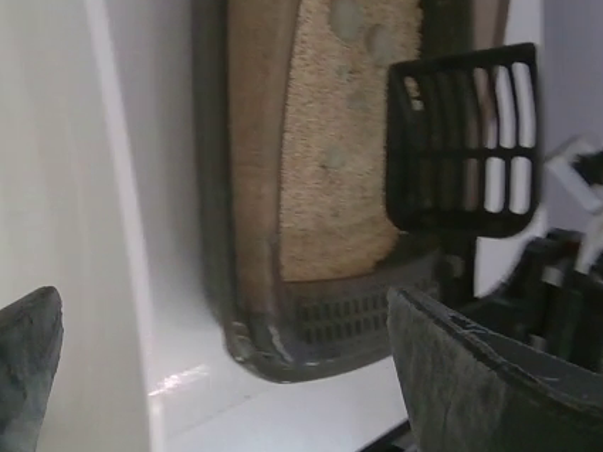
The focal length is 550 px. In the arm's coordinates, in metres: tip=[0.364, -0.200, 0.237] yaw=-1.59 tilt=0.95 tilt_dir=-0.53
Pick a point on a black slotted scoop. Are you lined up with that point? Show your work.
Black slotted scoop: at (466, 139)
Spot straight below the gripper: (24, 238)
Gap right in the image ~ 0.267 m
Gap up in the image ~ 0.060 m
Image right, in the arm's axes = (cos(yaw), sin(yaw)) = (cos(-1.59), sin(-1.59)) = (-0.019, -1.000)
Image up, in the arm's axes = (-sin(yaw), cos(yaw)) = (1.000, -0.019)
Move = gap right * image right + gap up * image up = 0.267 * (-0.019, -1.000) + 0.060 * (1.000, -0.019) = (0.055, -0.268) m
Target = tip + move = (0.364, -0.200) + (0.055, -0.268) = (0.419, -0.468) m
Distance to move = sqrt(0.055**2 + (-0.268)**2) = 0.274 m
Lined up (within 0.02 m)? 0.274 >= 0.02, so no
